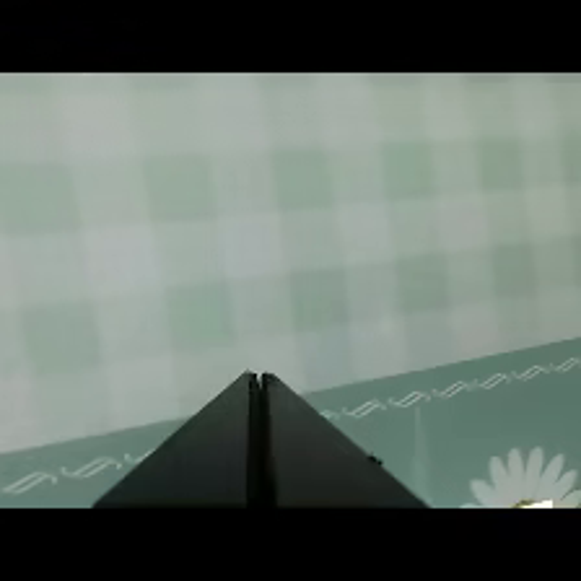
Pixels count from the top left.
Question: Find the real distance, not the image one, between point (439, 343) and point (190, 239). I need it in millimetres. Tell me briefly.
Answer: 187 millimetres

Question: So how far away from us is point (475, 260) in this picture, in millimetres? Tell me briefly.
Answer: Approximately 436 millimetres.

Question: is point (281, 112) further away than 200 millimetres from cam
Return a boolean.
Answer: True

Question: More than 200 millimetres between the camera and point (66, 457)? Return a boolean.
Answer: True

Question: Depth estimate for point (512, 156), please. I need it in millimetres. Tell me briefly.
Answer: Estimated at 444 millimetres.

